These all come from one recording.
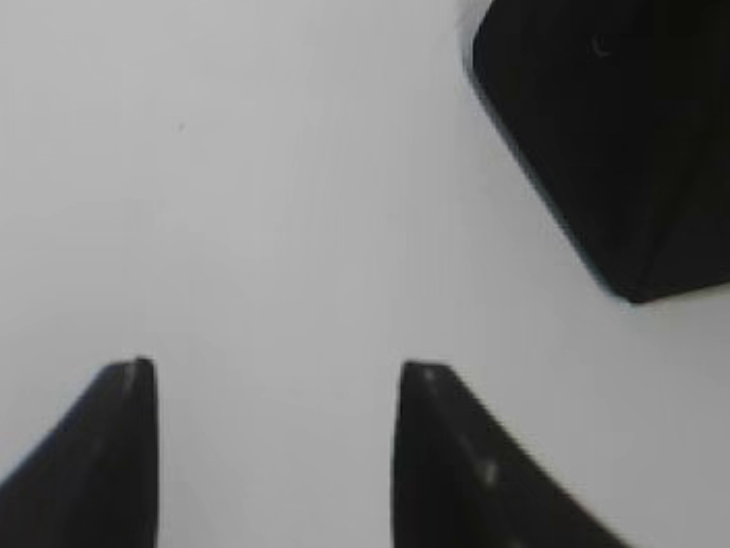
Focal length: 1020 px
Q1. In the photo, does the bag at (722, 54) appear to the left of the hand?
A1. no

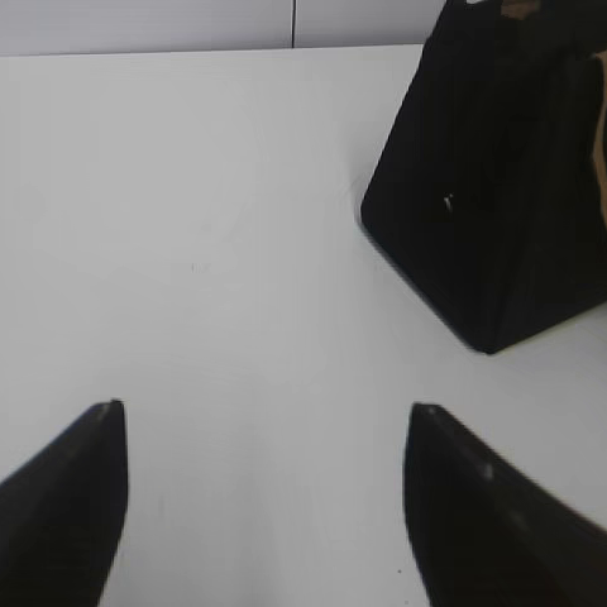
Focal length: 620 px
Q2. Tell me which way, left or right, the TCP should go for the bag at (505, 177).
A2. right

